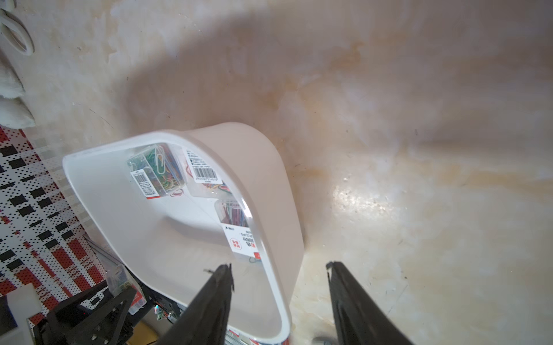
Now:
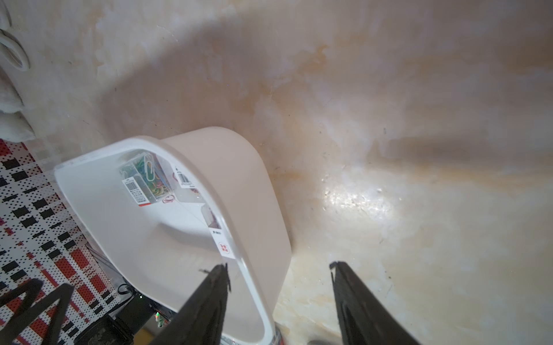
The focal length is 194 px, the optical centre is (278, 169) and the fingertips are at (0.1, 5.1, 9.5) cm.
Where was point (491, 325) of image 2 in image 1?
[503, 326]
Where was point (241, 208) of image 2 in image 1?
[267, 205]
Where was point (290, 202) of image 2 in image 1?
[308, 200]
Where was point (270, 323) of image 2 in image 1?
[288, 318]
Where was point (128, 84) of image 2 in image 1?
[142, 74]
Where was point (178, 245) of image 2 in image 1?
[185, 239]
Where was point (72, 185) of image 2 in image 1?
[81, 176]
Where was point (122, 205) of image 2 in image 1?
[130, 198]
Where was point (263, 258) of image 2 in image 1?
[284, 256]
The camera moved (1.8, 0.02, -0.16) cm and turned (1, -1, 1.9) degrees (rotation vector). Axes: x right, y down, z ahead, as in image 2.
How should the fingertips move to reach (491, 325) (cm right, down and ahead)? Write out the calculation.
Same point in image 1: (503, 326)
Lens distortion: small
Without the rotation = (503, 326) rotated by (-1, 1, -1.9) degrees = (520, 327)
Parallax in x = 520 - 491 = 29 px
Pixels from centre = 520 - 278 = 242 px
Depth = (focal length · move right - pixels from centre · move ahead) / parallax = (194 · 1.8 - 242 · (-0.16)) / 29 = (349.2 - (-38.72)) / 29 = 387.92 / 29 = 13.4 cm
Right of the camera ≈ 14.7 cm
Down from the camera ≈ 10.1 cm
Offset = (right, down, depth) - fingertips = (14.7, 10.1, 13.4) - (0.1, 5.1, 9.5) = (14.6, 5.0, 3.9) cm
Between the fingers? no
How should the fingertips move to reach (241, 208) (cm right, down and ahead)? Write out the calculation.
Same point in image 1: (267, 205)
Lens distortion: small
Without the rotation = (267, 205) rotated by (-1, 1, -1.9) degrees = (272, 209)
Parallax in x = 272 - 241 = 31 px
Pixels from centre = 272 - 278 = -6 px
Depth = (focal length · move right - pixels from centre · move ahead) / parallax = (194 · 1.8 - (-6) · (-0.16)) / 31 = (349.2 - 0.96) / 31 = 348.24 / 31 = 11.2 cm
Right of the camera ≈ -2.1 cm
Down from the camera ≈ 2.1 cm
Offset = (right, down, depth) - fingertips = (-2.1, 2.1, 11.2) - (0.1, 5.1, 9.5) = (-2.2, -3.0, 1.7) cm
Between the fingers? no
